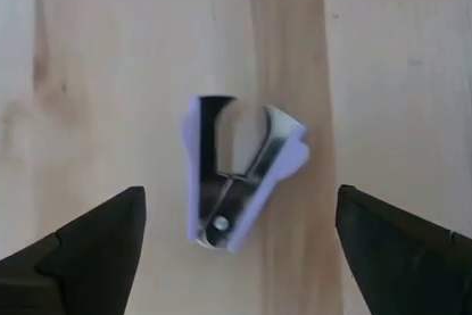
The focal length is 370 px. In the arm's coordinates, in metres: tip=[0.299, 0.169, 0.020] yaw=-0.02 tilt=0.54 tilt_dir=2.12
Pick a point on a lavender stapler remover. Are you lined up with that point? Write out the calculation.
Lavender stapler remover: pixel (234, 175)
Where the gripper would land: (257, 197)
Offset right in the picture ~ -0.009 m
Offset up in the picture ~ 0.007 m
Picture right, in the arm's axes = (cos(yaw), sin(yaw)) = (cos(-0.02), sin(-0.02)) = (1.000, -0.020)
Picture up, in the arm's axes = (-sin(yaw), cos(yaw)) = (0.020, 1.000)
Move = offset right * picture right + offset up * picture up = -0.009 * (1.000, -0.020) + 0.007 * (0.020, 1.000) = (-0.009, 0.007) m
Target = tip + move = (0.299, 0.169) + (-0.009, 0.007) = (0.290, 0.176) m
Distance to move = sqrt((-0.009)**2 + 0.007**2) = 0.011 m
Lined up (within 0.02 m)? 0.011 < 0.02, so yes
